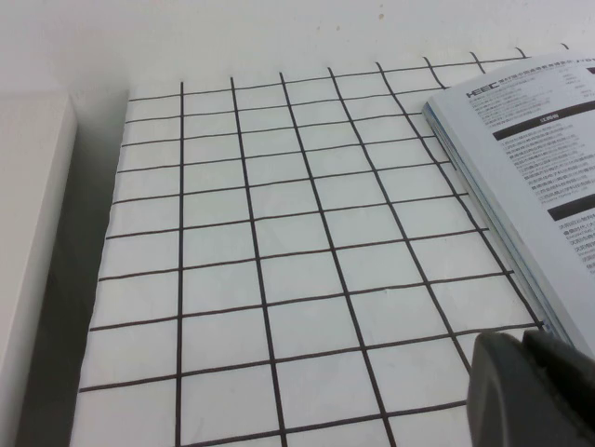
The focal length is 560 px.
Report the point-to-point distance between the surface at (207, 125) and the surface at (135, 310). Report lengths in mm. Roughly is fine. Spell it out.
two hundred sixteen millimetres
Would you say the surface at (569, 88) lies more than 800 millimetres from where the camera is? (yes/no)
no
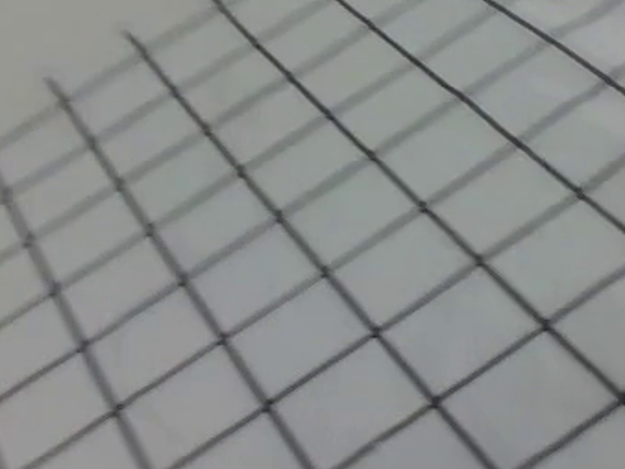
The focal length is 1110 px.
Report the point-to-point distance between the surface at (572, 252) and the surface at (45, 408). Report lengths in mm. Roughly is fine. Spell it out.
two hundred thirteen millimetres
Would you say the surface at (588, 468) lies more than 850 millimetres from where the camera is? (yes/no)
no
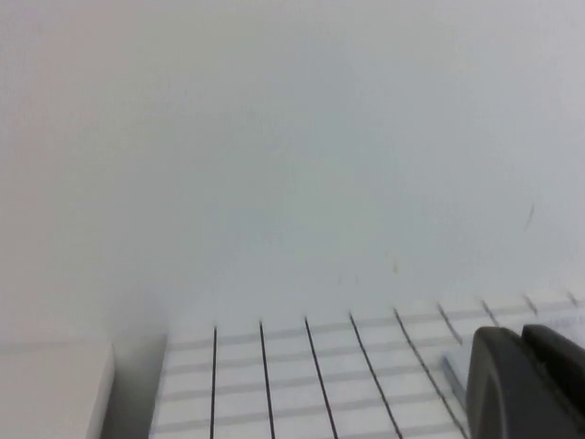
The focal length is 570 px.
Report the point-to-point distance between the surface at (406, 51) and the surface at (548, 49). Report lengths in mm. Roughly is fine. Spell it out.
one hundred forty-one millimetres
Would you say the surface at (147, 313) lies more than 1100 millimetres from where the camera is? (yes/no)
no
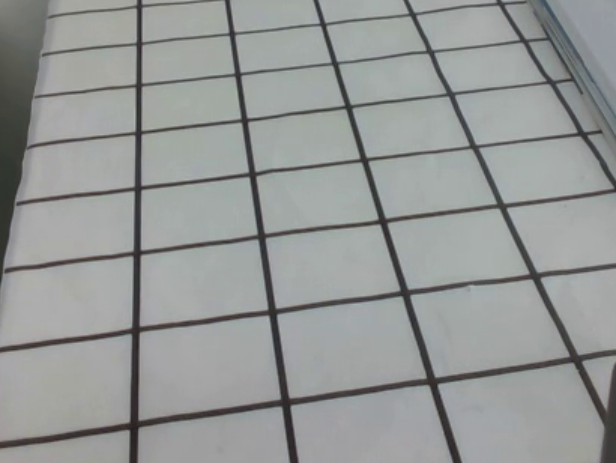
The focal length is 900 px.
Report the point-to-point distance between the surface at (119, 332) and the surface at (173, 66). Report lengths in mm. Roughly is fine. Spell it out.
one hundred seventy-seven millimetres
Would you say the surface at (353, 158) lies more than 300 millimetres from where the camera is? (yes/no)
yes
